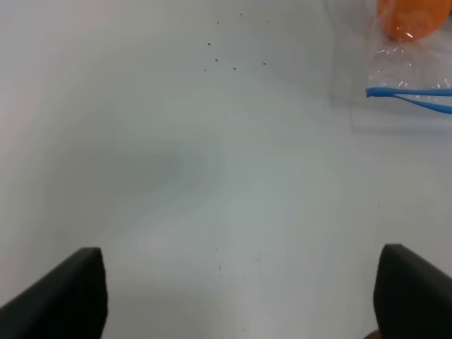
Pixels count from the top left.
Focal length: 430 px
Q: What two moves in the plane at right angles to the fingers would put the TCP in line with the blue zip strip at (x=374, y=92)? Report lengths in centimetres. Answer in JSON. Use signs: + is right and up.
A: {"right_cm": 9.3, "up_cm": 1.3}
Q: If the gripper moves 32 cm in the direction it points, is it still short of the blue zip strip at (x=374, y=92), or not? Answer in JSON.
A: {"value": false}
